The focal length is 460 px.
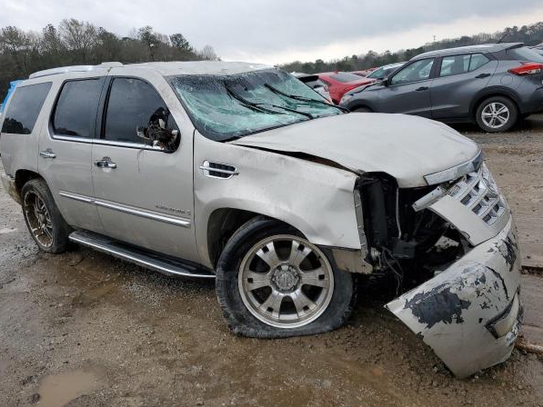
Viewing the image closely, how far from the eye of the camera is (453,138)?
3126 mm

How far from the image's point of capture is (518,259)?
2.54m

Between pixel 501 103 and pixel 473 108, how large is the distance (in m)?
0.49

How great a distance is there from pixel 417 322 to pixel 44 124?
12.4 ft

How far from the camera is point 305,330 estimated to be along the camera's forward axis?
2.90 meters

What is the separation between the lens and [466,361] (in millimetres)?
2316

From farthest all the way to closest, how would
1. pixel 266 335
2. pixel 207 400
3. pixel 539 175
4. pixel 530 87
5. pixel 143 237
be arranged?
pixel 530 87 → pixel 539 175 → pixel 143 237 → pixel 266 335 → pixel 207 400

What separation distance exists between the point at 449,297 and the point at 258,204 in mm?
1142

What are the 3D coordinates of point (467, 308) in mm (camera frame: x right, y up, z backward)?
(943, -507, -2238)

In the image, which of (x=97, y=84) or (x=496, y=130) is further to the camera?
(x=496, y=130)

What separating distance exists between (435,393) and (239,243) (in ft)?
4.46

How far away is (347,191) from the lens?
2438 millimetres

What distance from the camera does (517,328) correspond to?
2431 millimetres

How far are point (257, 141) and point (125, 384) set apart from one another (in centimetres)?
164

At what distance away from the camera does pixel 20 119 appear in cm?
471

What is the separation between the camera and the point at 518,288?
249 centimetres

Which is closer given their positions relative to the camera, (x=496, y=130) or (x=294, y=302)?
(x=294, y=302)

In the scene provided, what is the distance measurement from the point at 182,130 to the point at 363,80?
11.8m

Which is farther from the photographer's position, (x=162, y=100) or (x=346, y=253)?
(x=162, y=100)

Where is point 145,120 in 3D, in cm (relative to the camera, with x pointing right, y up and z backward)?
(-94, 62, -345)

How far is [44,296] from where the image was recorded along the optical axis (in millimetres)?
3974

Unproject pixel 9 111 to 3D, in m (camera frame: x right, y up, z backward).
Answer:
(-2.78, 0.98, -4.91)

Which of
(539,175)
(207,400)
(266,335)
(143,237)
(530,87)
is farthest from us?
(530,87)
